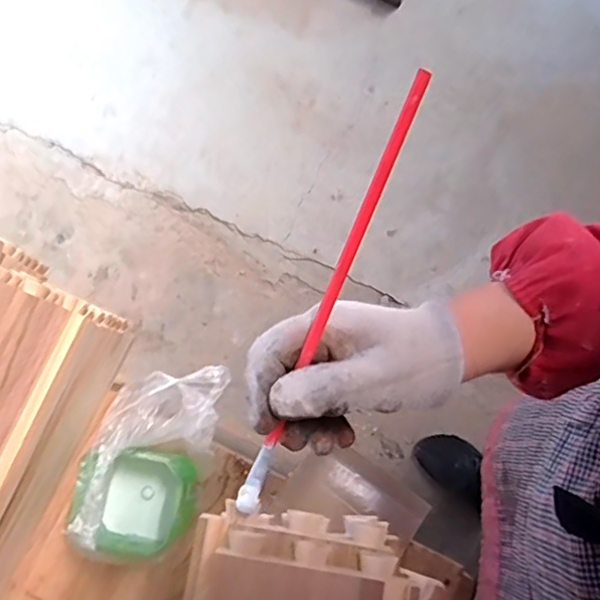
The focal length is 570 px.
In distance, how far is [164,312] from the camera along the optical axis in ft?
4.465

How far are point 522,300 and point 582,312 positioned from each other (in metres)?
0.031

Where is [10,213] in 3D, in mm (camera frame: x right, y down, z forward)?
(-716, -213, 1419)

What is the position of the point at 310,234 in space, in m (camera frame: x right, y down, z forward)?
(0.025, -0.157, 1.367)

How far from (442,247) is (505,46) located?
664 mm

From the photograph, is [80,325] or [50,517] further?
[50,517]

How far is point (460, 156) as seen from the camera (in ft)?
4.675

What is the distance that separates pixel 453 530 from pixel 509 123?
1.002 m

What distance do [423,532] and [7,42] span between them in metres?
1.603

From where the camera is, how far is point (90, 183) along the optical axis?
143.3 cm

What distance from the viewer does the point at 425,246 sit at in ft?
4.395

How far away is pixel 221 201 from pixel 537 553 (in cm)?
112.0

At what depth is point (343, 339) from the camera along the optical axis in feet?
1.016

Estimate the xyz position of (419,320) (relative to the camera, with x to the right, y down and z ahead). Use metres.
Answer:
(0.066, 0.011, 0.318)

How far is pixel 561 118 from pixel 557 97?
0.056m

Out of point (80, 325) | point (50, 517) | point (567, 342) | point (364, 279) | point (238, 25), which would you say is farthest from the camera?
point (238, 25)

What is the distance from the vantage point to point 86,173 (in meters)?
1.437

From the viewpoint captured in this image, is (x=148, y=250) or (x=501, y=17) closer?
(x=148, y=250)

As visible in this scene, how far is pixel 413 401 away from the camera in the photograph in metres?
0.306

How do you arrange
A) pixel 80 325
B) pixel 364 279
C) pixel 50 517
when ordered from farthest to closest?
1. pixel 364 279
2. pixel 50 517
3. pixel 80 325

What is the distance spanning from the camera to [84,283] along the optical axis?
138.1 cm

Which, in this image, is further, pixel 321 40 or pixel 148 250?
pixel 321 40

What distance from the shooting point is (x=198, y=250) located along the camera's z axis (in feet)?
4.567
